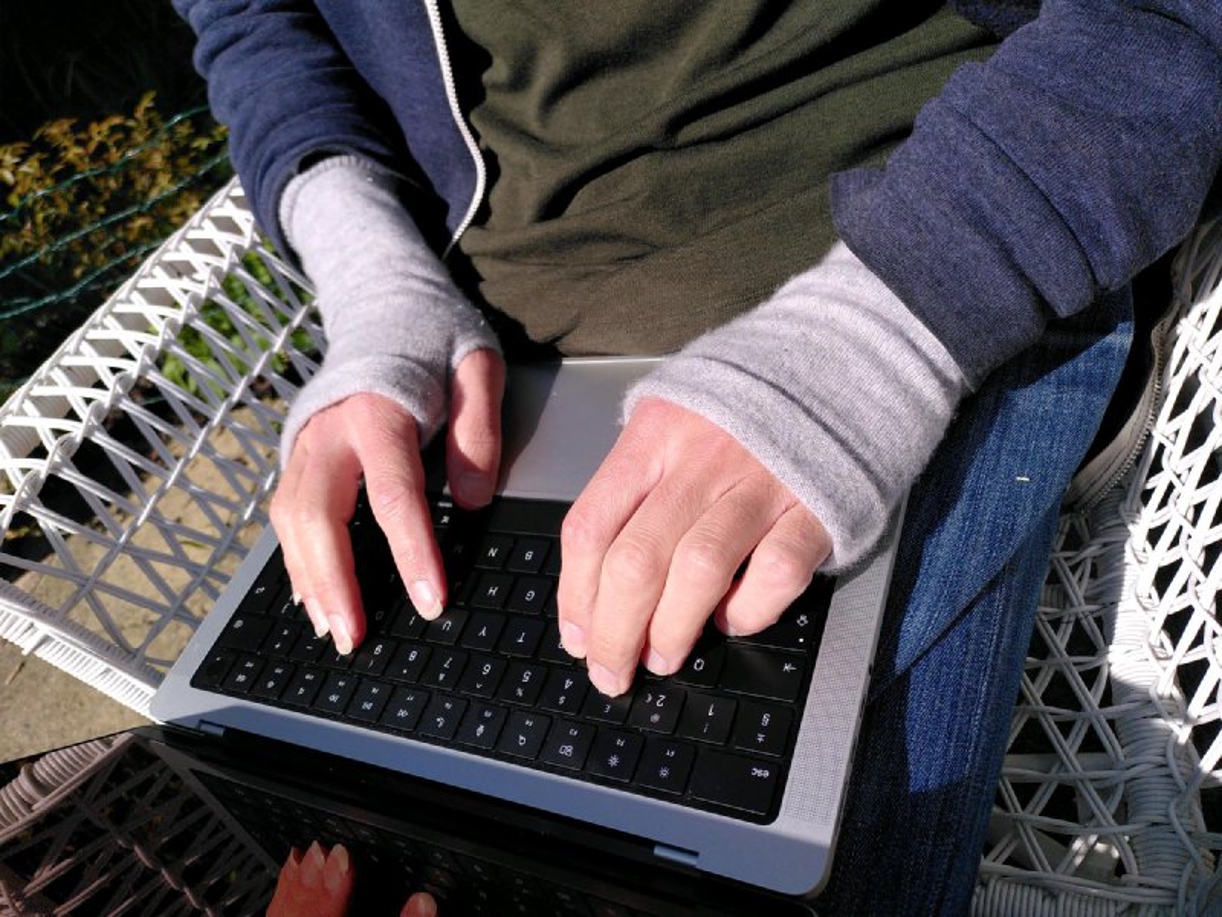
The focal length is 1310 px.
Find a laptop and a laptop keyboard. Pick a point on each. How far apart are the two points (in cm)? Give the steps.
Laptop: at (536, 700), depth ≈ 56.0 cm
Laptop keyboard: at (530, 673), depth ≈ 57.0 cm
Offset in the image plane ≈ 1.1 cm
Depth offset = 57.0 - 56.0 = 1.0 cm
Distance = √(offset in the image plane² + depth offset²) = √(1.1² + 1.0²) = 1.5 cm
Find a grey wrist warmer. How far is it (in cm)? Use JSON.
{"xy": [824, 393], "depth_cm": 54.8}
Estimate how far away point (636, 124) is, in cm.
64.7
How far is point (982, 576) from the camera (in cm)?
55.3
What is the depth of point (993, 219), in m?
0.530
